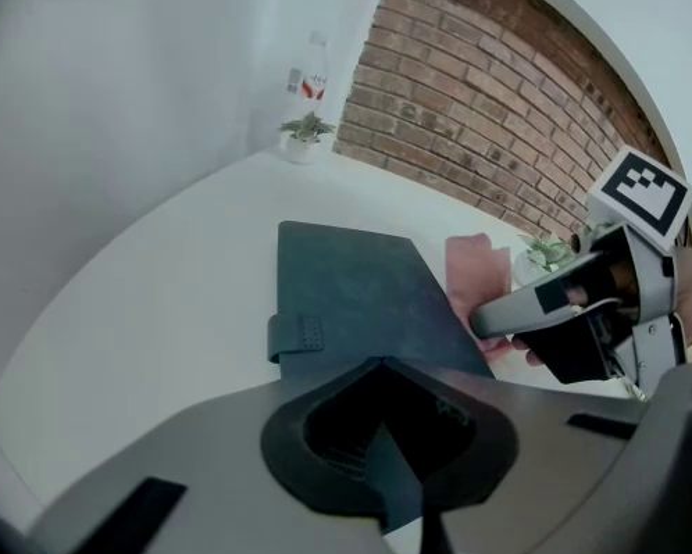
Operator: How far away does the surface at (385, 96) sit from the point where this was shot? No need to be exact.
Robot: 0.46 metres.
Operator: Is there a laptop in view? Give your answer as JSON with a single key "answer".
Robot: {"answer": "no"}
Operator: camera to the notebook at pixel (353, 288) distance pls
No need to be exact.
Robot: Around 0.15 metres.
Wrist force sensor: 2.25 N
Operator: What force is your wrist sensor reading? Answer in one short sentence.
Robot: My wrist force sensor reads 2.25 N.
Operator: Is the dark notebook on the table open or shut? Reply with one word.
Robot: Shut
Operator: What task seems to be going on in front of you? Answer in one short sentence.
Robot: A second gripper seems to be handling a pink cloth beside the table items, perhaps to wipe something.
